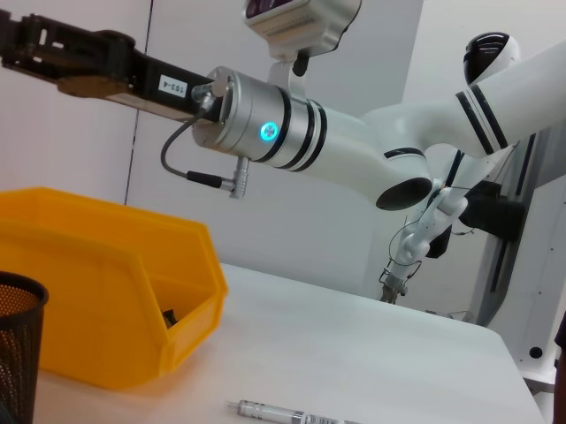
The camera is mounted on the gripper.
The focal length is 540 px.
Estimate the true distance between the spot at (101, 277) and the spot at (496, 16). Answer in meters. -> 2.336 m.
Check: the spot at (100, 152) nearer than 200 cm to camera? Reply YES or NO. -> YES.
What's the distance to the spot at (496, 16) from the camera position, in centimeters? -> 228.8 cm.
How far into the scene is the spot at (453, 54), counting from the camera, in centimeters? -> 233.8 cm.
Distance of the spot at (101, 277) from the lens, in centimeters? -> 39.6 cm.
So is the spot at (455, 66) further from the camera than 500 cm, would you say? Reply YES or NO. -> NO.
